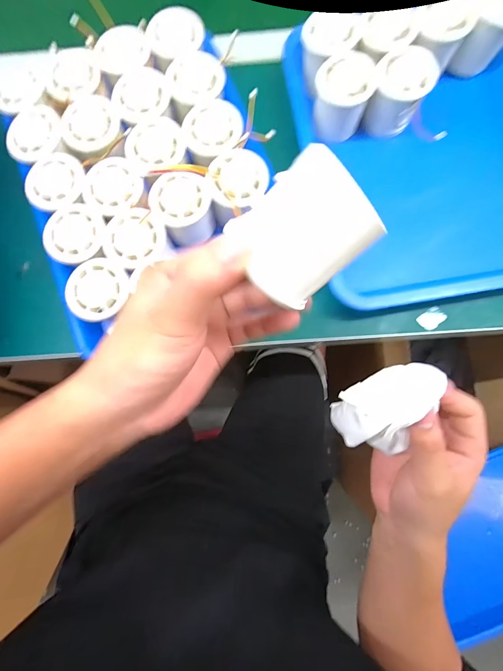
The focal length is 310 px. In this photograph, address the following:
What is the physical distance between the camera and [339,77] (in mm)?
308

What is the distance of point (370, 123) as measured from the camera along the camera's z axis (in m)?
0.338

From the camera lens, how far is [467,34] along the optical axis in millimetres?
318

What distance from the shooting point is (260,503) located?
42.5 cm

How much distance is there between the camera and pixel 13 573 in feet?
1.812

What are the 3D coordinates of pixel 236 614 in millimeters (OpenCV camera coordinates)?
(-15, 266, 292)

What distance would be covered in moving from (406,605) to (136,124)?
1.712 ft

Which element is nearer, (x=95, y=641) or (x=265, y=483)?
(x=95, y=641)

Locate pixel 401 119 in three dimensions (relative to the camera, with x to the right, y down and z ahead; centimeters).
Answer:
(16.1, -23.3, 32.9)

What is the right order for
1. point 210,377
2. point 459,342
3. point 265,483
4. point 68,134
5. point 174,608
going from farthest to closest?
point 459,342
point 265,483
point 68,134
point 174,608
point 210,377

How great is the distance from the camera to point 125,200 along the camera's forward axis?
0.968ft

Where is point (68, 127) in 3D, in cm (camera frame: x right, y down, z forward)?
(-18.5, -21.0, 30.9)

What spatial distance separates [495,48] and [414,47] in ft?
0.339

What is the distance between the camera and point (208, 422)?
977 mm

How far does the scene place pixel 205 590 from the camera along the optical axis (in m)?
0.302

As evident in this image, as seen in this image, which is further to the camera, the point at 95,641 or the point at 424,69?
the point at 424,69

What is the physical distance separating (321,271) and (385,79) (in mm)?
298

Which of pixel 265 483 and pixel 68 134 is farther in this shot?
pixel 265 483

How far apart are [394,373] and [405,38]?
1.111ft

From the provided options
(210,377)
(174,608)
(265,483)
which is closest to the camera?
(210,377)

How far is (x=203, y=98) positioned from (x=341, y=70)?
0.142 m

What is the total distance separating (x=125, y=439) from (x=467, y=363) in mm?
875

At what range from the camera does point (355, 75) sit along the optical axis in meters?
0.306
